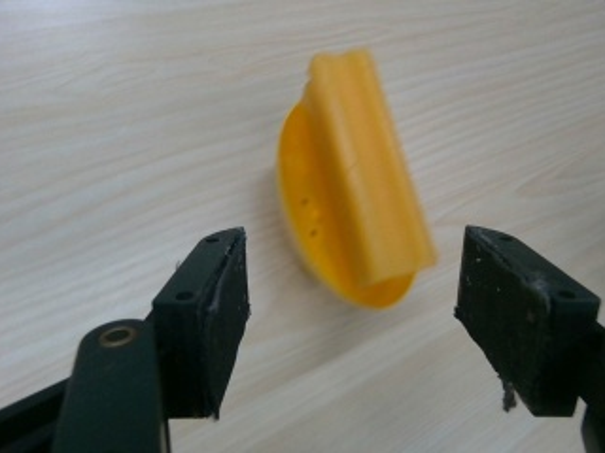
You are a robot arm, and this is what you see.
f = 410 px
### How far does the spot at x=467, y=146 lie from the point of view of this shot (centimeters)? Answer in JSON.
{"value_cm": 33.3}

### Which is the closer of the two, the spot at x=118, y=61 or the spot at x=341, y=44? Answer in JSON.
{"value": "spot at x=118, y=61"}

### What is the distance between the camera and the spot at x=174, y=95 (centimeters)? Answer in JSON.
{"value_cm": 28.1}

### dist the spot at x=467, y=146 to the spot at x=118, y=61 (centimeters)? Answer in JSON.
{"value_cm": 27.0}

### How far is the spot at x=250, y=293 to the spot at x=76, y=176 (centimeters)? Answer in JSON.
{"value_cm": 12.4}

### What's the camera depth reading for the spot at x=76, y=176 (centimeters)? Answer in JSON.
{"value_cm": 24.8}

### Estimate how far the spot at x=201, y=159 lies from the spot at x=174, y=95 in the physical scene. [centimeters] Answer in JSON.
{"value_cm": 5.1}

